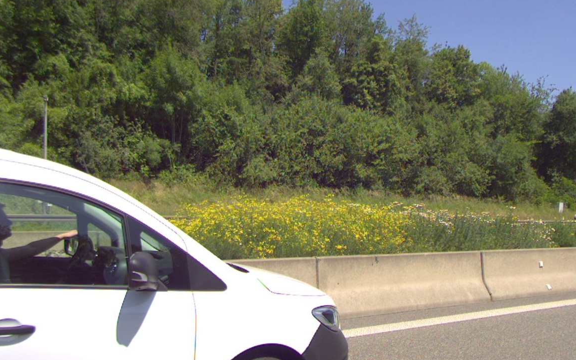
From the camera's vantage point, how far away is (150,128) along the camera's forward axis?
3656cm

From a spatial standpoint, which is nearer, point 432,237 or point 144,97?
point 432,237

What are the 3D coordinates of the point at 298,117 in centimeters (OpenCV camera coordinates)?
(79, -466, 3899)

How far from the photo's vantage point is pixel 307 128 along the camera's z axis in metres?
41.1

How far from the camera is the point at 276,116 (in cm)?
3901

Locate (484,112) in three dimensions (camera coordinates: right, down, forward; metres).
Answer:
(21.53, -7.03, 55.24)

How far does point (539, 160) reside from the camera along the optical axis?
66.2 metres

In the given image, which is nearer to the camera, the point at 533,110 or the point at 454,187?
the point at 454,187

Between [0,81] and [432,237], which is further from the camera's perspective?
[0,81]

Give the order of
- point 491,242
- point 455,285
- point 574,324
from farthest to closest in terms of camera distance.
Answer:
point 491,242
point 455,285
point 574,324

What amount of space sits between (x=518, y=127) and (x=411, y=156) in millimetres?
24190

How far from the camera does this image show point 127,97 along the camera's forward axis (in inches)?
1322

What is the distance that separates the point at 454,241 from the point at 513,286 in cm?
130

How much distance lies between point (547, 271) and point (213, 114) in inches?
1107

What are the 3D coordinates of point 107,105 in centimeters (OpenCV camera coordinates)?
(-1204, -475, 3288)

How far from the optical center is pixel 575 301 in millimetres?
8244

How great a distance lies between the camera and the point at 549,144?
64717mm

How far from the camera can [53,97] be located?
101ft

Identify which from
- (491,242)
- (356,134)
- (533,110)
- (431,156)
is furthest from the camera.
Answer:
(533,110)

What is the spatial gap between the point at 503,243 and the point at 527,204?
4537 cm

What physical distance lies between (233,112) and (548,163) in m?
47.0

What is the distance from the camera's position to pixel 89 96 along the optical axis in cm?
3149

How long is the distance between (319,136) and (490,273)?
31590mm
